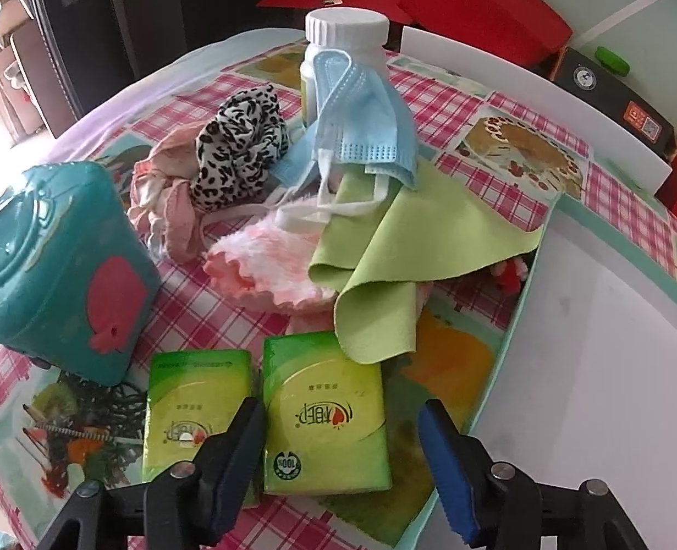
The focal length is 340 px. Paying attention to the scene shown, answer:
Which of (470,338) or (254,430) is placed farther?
(470,338)

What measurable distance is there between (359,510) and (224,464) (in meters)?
0.07

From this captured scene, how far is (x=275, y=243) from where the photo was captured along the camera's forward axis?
134 millimetres

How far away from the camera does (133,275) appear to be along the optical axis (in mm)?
138

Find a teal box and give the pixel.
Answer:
[47, 269]

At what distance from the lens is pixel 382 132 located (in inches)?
6.24

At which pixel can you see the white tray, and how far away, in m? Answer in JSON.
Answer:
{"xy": [625, 368], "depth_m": 0.145}

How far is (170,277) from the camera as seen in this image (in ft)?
0.57

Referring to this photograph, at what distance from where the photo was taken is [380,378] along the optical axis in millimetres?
122

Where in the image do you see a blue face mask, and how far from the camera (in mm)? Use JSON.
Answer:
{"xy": [365, 131], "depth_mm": 159}

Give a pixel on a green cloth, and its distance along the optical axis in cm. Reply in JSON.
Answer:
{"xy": [404, 269], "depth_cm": 12.2}

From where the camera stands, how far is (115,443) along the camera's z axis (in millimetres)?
121

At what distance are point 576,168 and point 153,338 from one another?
36.4 centimetres

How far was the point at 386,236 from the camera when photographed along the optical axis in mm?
129

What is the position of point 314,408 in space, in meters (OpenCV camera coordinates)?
(-0.009, 0.048, 0.116)

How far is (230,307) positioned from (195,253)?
0.120ft

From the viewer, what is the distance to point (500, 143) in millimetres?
260

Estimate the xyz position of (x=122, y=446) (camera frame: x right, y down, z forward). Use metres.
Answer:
(-0.104, 0.078, 0.121)

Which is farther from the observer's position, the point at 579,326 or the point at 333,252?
the point at 579,326

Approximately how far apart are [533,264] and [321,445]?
127 mm

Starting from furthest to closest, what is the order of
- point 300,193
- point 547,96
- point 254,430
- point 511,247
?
point 547,96
point 300,193
point 511,247
point 254,430
